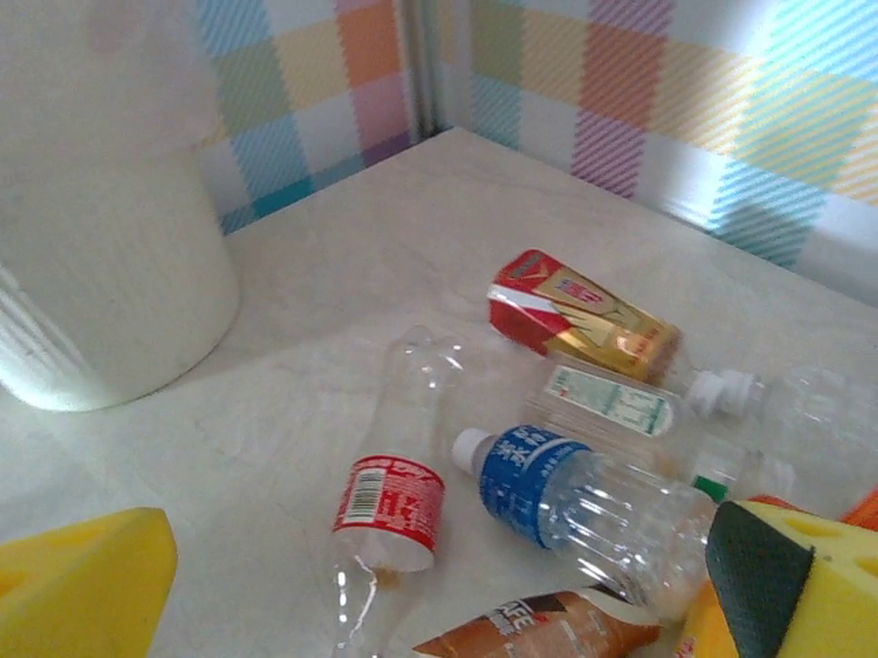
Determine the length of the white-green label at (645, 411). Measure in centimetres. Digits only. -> 7.7
